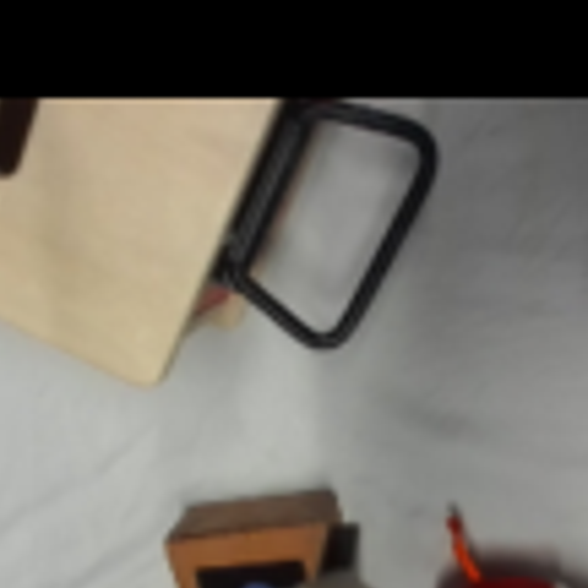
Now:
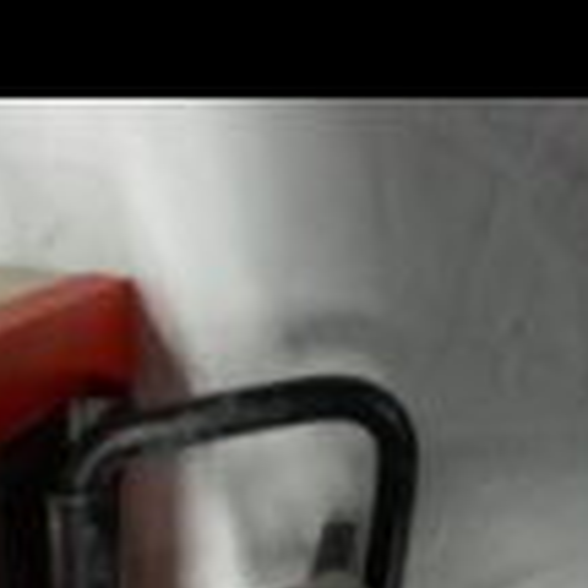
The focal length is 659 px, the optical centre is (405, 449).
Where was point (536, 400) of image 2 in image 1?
out of view
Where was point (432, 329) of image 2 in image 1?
out of view
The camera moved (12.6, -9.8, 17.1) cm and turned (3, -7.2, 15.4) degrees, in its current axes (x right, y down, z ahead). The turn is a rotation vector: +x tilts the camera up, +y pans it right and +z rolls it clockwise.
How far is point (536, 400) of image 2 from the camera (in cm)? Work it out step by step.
Same point in image 1: out of view, so can't triangulate
Estimated depth ~ 14.0 cm
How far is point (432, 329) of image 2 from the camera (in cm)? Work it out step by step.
Same point in image 1: out of view, so can't triangulate
Estimated depth ~ 13.8 cm
